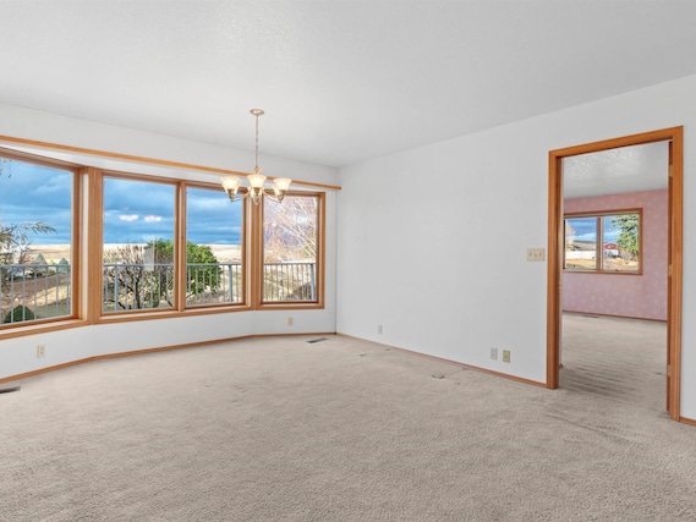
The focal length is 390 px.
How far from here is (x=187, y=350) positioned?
4.96m

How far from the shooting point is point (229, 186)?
368 centimetres

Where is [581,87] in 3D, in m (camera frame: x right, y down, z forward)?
(1.85, -1.37, 3.00)

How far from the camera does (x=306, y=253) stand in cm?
609

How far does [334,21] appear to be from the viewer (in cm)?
222

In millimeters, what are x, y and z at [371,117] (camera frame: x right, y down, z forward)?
(231, -1403, 3803)

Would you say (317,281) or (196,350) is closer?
(196,350)

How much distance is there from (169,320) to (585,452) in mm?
4588

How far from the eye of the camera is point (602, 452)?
2326 millimetres

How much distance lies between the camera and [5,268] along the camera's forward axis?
403 cm

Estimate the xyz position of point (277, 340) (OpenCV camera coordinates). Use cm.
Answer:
(-99, 112, 550)

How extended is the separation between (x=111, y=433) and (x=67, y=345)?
2155mm

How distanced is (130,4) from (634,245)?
9.17 metres

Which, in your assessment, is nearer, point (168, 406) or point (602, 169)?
point (168, 406)

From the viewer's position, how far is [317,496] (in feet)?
6.35

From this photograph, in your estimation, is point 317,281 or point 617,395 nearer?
point 617,395

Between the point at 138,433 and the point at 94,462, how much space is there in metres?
0.37

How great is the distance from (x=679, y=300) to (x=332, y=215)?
4.29 m

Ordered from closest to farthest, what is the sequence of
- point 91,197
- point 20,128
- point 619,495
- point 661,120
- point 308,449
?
point 619,495 → point 308,449 → point 661,120 → point 20,128 → point 91,197

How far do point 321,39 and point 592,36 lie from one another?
1.65m

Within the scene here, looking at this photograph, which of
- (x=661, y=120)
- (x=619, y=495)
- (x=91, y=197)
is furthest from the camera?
(x=91, y=197)

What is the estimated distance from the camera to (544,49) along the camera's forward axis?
8.06 feet

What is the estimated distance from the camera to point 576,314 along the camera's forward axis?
815 centimetres
